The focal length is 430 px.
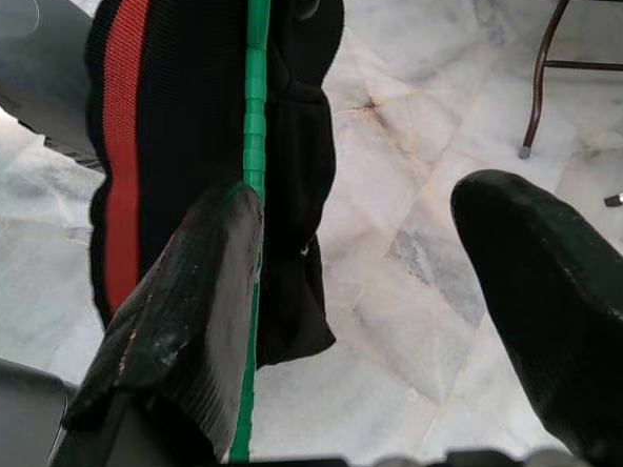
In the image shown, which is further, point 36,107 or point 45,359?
point 45,359

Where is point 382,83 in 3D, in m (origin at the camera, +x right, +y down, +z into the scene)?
(0.184, -0.391, 1.084)

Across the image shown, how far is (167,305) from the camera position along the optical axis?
6.0 centimetres

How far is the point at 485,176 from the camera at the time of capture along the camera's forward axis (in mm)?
90

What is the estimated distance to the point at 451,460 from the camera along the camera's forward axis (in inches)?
2.16

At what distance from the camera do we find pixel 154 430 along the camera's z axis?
0.201 ft

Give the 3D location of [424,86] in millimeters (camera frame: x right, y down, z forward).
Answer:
(297, -387, 1095)

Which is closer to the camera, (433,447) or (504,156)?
(433,447)

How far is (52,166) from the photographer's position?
36.60 inches

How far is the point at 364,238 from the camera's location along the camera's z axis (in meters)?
0.93

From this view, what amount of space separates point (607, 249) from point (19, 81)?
0.915ft

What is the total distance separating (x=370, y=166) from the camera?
0.99 m

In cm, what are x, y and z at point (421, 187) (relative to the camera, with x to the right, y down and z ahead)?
(25.7, -10.8, 98.4)

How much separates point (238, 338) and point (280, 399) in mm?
790

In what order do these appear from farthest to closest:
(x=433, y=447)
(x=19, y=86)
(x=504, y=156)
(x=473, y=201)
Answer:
(x=504, y=156), (x=433, y=447), (x=19, y=86), (x=473, y=201)

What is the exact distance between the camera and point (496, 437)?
0.80m

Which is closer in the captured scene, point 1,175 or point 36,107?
point 36,107

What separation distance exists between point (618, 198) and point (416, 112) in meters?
0.53

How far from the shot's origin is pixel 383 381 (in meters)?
0.82

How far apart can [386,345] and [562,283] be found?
2.700ft

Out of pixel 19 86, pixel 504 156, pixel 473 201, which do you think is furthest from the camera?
pixel 504 156

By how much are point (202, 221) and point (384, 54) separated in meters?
1.17

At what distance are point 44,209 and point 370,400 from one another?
773 mm
